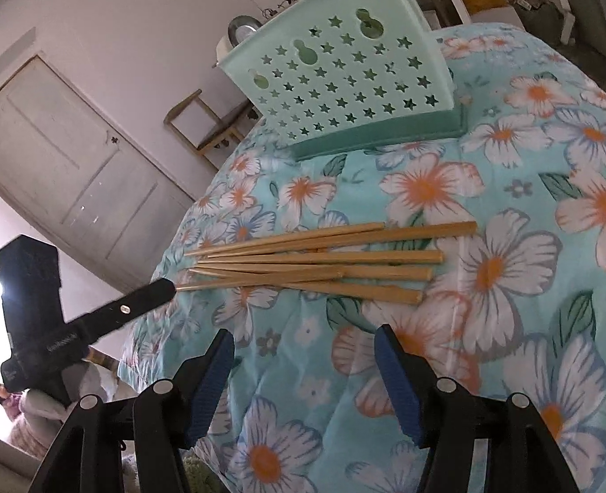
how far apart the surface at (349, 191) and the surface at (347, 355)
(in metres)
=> About 0.119 metres.
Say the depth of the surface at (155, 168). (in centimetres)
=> I'd estimate 167.4 centimetres.
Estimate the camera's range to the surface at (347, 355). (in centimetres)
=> It's about 12.7 centimetres away.
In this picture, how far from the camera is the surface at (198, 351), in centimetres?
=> 19.6 centimetres, roughly.
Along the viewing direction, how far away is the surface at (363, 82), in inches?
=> Maybe 7.2 inches.
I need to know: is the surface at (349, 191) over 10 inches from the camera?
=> no
